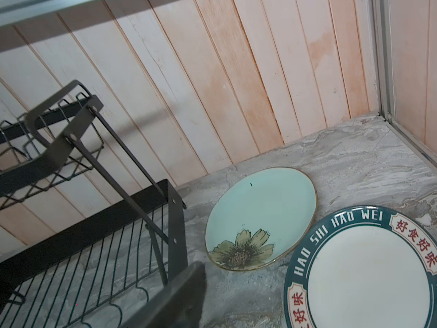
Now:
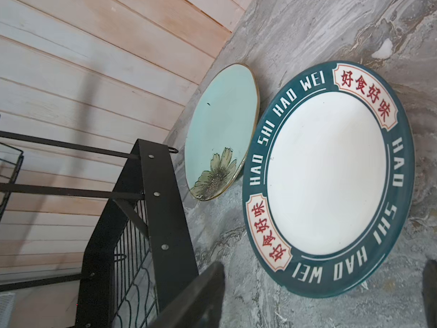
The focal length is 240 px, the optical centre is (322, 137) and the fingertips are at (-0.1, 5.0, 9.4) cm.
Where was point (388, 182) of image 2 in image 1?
[432, 313]
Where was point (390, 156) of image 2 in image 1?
[434, 294]
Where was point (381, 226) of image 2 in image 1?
out of view
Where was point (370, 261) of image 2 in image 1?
out of view
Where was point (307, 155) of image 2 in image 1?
[352, 268]
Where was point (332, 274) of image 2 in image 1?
out of view
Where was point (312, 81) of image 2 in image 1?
[371, 214]
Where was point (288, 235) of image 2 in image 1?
out of view
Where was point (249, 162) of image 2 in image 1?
[297, 252]
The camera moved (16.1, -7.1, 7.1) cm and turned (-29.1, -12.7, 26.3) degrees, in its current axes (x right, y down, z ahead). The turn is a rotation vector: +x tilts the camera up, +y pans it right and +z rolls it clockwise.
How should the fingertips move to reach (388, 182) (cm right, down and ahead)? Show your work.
Match in image 1: (432, 313)
Lens distortion: small
Without the rotation = (432, 313) rotated by (29.1, 12.7, -26.3) degrees = (521, 110)
Shift in x = 521 - 388 = 133 px
Pixels from centre = 521 - 322 = 199 px
Depth = (focal length · move right - pixels from centre · move ahead) / shift = (240 · 16.1 - 199 · 7.1) / 133 = (3864 - 1412.9) / 133 = 2451.1 / 133 = 18.4 cm
Right of the camera ≈ 5.1 cm
Down from the camera ≈ 3.3 cm
Offset = (right, down, depth) - fingertips = (5.1, 3.3, 18.4) - (-0.1, 5.0, 9.4) = (5.2, -1.7, 9.0) cm
Would the fingertips close on that exact spot? no
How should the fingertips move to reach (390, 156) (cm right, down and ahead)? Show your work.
Match in image 1: (434, 294)
Lens distortion: small
Without the rotation = (434, 294) rotated by (29.1, 12.7, -26.3) degrees = (521, 93)
Shift in x = 521 - 390 = 131 px
Pixels from centre = 521 - 322 = 199 px
Depth = (focal length · move right - pixels from centre · move ahead) / shift = (240 · 16.1 - 199 · 7.1) / 131 = (3864 - 1412.9) / 131 = 2451.1 / 131 = 18.7 cm
Right of the camera = (x - centre x) · depth / focal length = (390 - 322) · 18.7 / 240 = 5.3 cm
Down from the camera = (y - centre y) · depth / focal length = (156 - 137) · 18.7 / 240 = 1.5 cm
Offset = (right, down, depth) - fingertips = (5.3, 1.5, 18.7) - (-0.1, 5.0, 9.4) = (5.4, -3.5, 9.3) cm
Would the fingertips close on that exact spot? no
